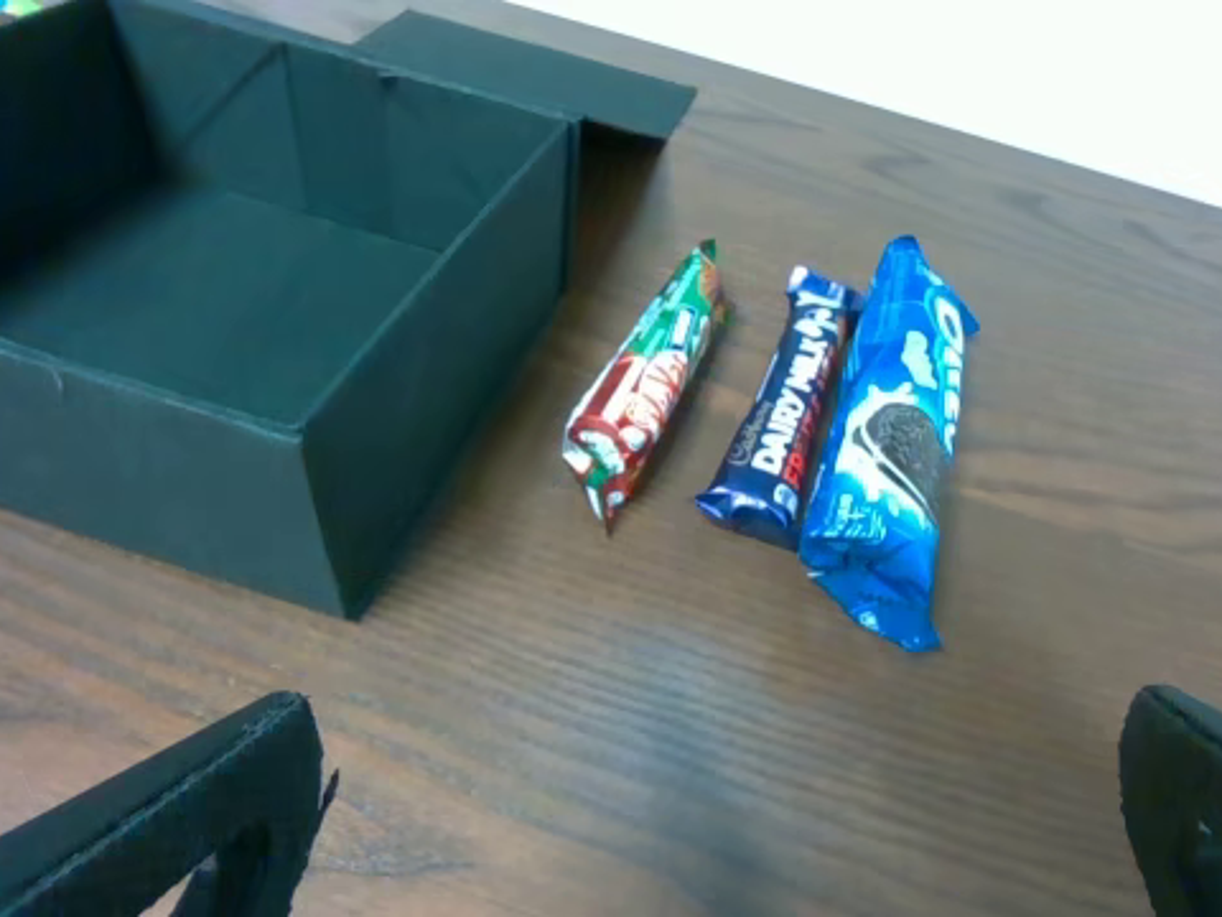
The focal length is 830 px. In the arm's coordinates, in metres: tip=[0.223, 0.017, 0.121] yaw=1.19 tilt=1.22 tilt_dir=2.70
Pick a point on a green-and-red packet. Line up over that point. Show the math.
Green-and-red packet: at (627, 406)
Where the gripper would land: below the picture
Error right in the picture ≈ -0.013 m
Error up in the picture ≈ 0.173 m
Picture right, in the arm's axes = (cos(yaw), sin(yaw)) = (cos(1.19), sin(1.19)) = (0.372, 0.928)
Picture up, in the arm's axes = (-sin(yaw), cos(yaw)) = (-0.928, 0.372)
Move = error right × picture right + error up × picture up = -0.013 × (0.372, 0.928) + 0.173 × (-0.928, 0.372) = (-0.165, 0.052) m
Goal = tip + move = (0.223, 0.017) + (-0.165, 0.052) = (0.058, 0.069) m
Distance to move = √((-0.165)² + 0.052²) = 0.173 m
Already lined up (within 0.02 m)? 0.173 ≥ 0.02, so no
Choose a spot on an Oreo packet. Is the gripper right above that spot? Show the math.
Oreo packet: at (871, 536)
Where the gripper would land: below the picture
Error right in the picture ≈ 0.063 m
Error up in the picture ≈ 0.116 m
Picture right, in the arm's axes = (cos(yaw), sin(yaw)) = (cos(1.19), sin(1.19)) = (0.372, 0.928)
Picture up, in the arm's axes = (-sin(yaw), cos(yaw)) = (-0.928, 0.372)
Move = error right × picture right + error up × picture up = 0.063 × (0.372, 0.928) + 0.116 × (-0.928, 0.372) = (-0.084, 0.102) m
Goal = tip + move = (0.223, 0.017) + (-0.084, 0.102) = (0.139, 0.119) m
Distance to move = √((-0.084)² + 0.102²) = 0.132 m
Lined up (within 0.02 m)? 0.132 ≥ 0.02, so no
